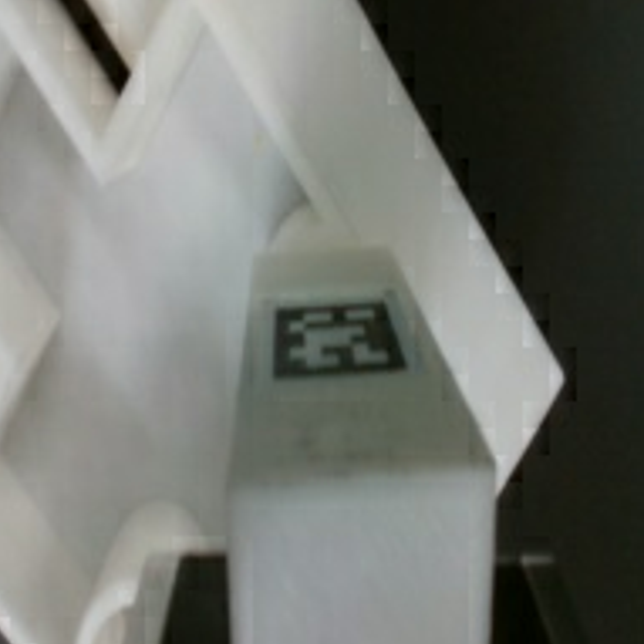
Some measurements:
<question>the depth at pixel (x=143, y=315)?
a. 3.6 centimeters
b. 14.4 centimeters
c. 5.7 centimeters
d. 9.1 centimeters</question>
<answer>b.</answer>
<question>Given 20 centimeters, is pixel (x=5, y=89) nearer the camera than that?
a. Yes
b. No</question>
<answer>a.</answer>
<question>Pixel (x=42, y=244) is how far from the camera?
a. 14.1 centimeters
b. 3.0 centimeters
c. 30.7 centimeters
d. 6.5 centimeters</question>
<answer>a.</answer>
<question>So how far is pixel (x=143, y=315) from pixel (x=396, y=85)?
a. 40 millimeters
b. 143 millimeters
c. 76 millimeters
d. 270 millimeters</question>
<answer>c.</answer>
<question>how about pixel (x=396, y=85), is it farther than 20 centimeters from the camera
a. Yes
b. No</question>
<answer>b.</answer>
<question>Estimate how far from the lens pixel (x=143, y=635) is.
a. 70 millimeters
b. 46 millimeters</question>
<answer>a.</answer>
